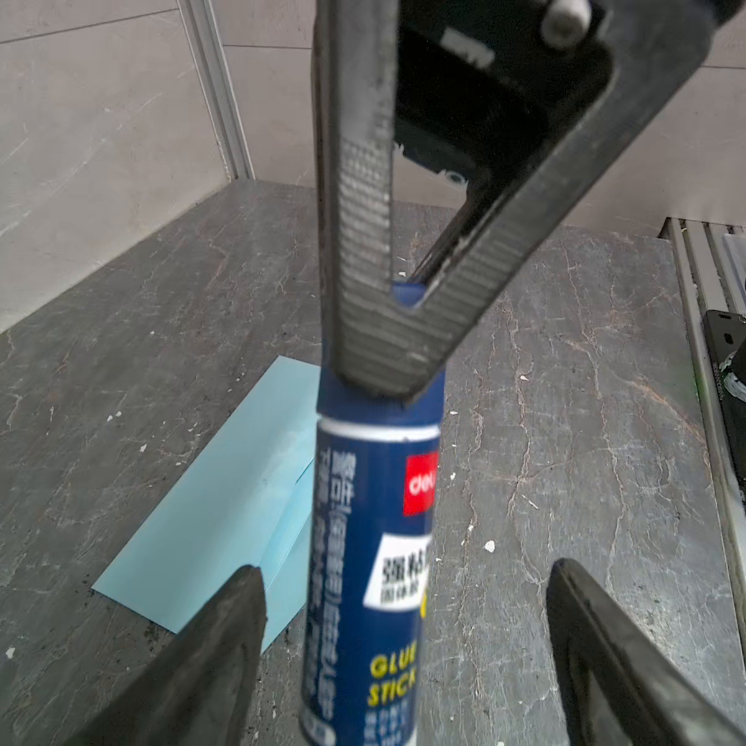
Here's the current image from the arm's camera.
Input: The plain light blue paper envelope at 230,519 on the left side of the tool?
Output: yes
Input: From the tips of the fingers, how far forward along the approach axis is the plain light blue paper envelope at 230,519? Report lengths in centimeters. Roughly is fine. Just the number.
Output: 16
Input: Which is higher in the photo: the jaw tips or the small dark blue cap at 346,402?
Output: the small dark blue cap at 346,402
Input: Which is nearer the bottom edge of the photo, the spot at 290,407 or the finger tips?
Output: the finger tips
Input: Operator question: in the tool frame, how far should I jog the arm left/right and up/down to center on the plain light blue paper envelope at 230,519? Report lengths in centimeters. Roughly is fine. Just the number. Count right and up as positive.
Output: [-13, -15]
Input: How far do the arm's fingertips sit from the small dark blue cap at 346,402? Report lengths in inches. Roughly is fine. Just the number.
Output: 2
